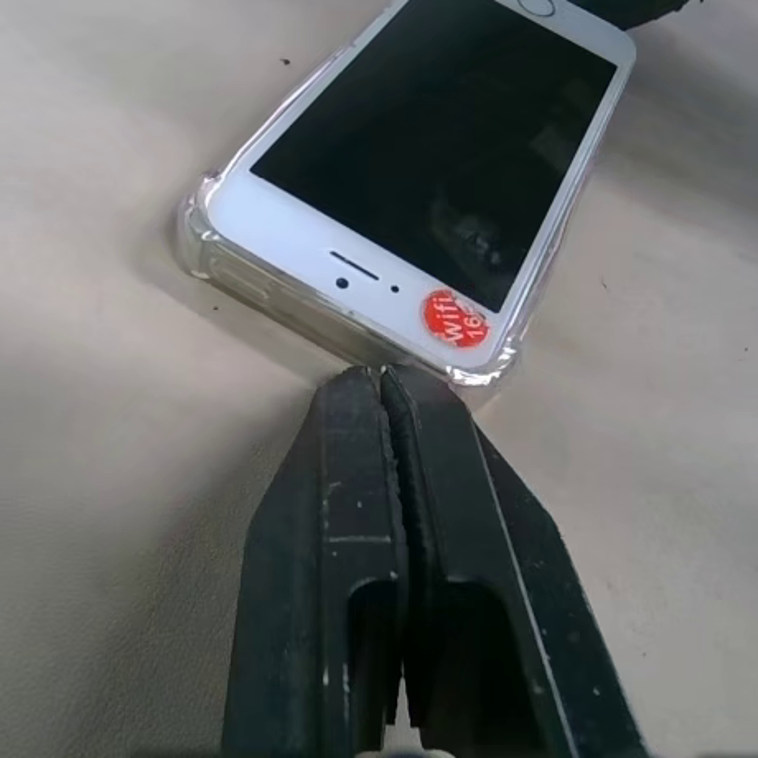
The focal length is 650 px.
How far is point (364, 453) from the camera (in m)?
0.072
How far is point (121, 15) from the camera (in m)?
0.135
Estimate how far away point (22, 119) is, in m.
0.117
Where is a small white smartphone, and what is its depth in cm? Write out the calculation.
Position in the image: (391, 213)
Edges: (296, 93), (560, 234)
Size in the image = sqrt((560 - 296)^2 + (234 - 93)^2) = 299 px
Real size: about 5.6 cm
Depth = focal length * real size / size in the image = 650 * 5.6 / 299 = 12.2 cm
